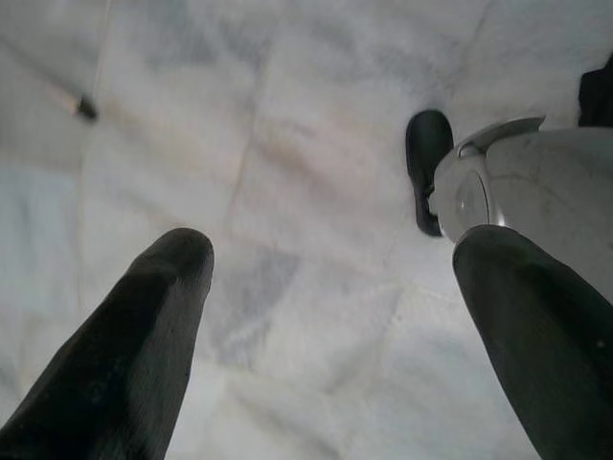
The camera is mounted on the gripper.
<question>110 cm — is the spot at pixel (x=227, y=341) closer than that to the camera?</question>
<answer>yep</answer>
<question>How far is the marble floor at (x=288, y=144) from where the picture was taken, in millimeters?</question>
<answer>614 mm</answer>
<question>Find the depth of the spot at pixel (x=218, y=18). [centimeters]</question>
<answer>58.1 cm</answer>
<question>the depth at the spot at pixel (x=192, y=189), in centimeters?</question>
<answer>64.7 cm</answer>
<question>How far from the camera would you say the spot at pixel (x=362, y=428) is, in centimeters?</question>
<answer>71.2 cm</answer>
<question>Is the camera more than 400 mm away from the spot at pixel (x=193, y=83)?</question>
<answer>yep</answer>
